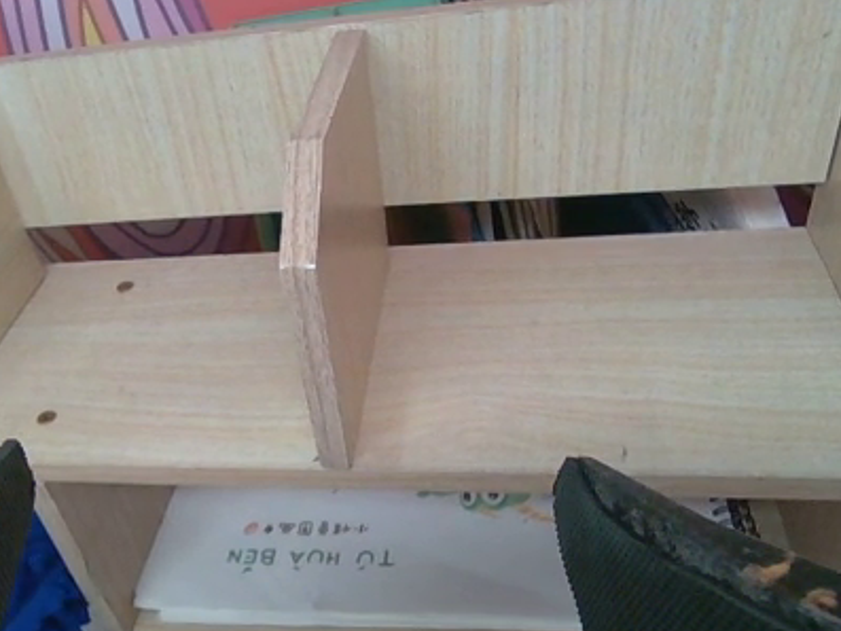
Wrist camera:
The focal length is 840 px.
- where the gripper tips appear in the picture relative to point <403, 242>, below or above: below
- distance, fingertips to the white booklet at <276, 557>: 27.9 cm
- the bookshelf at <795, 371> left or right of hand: right
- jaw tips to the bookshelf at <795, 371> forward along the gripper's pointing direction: 11.0 cm
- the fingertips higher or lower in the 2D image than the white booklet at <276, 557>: higher
